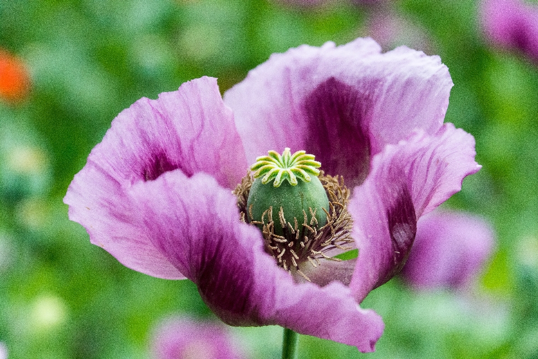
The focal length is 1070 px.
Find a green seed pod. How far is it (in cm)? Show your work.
Location: (288, 192)
Opposite edges: (270, 151), (301, 238)
Size in the image = sqrt((301 - 270)**2 + (238 - 151)**2) = 92 px
Actual size ~ 2.1 cm
Depth = focal length * actual size / size in the image = 1070 * 2.1 / 92 = 24.4 cm
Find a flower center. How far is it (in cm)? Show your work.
Location: (296, 208)
Opposite edges: (257, 158), (335, 260)
Size in the image = sqrt((335 - 257)**2 + (260 - 158)**2) = 128 px
Actual size ~ 3.0 cm
Depth = focal length * actual size / size in the image = 1070 * 3.0 / 128 = 25.1 cm
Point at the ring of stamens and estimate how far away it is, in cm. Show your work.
Location: (308, 230)
Opposite edges: (241, 219), (351, 228)
Size in the image = sqrt((351 - 241)**2 + (228 - 219)**2) = 110 px
Actual size ~ 2.7 cm
Depth = focal length * actual size / size in the image = 1070 * 2.7 / 110 = 26.3 cm
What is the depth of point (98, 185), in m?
0.236
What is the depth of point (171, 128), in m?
0.249
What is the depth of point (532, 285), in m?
0.319
